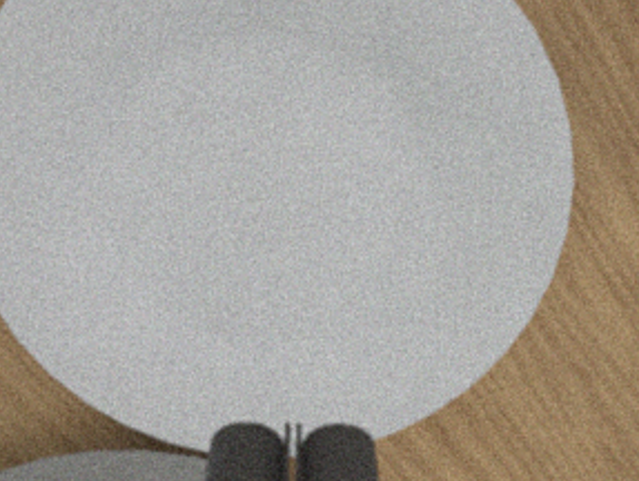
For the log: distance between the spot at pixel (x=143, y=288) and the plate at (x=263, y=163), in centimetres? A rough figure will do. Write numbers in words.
five centimetres
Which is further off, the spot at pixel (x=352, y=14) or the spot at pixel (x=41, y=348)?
the spot at pixel (x=41, y=348)
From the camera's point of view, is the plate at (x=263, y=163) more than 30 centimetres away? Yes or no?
no
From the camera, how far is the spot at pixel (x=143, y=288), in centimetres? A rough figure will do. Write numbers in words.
twenty-three centimetres
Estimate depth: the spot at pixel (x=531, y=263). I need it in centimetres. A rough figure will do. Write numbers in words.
twenty-two centimetres
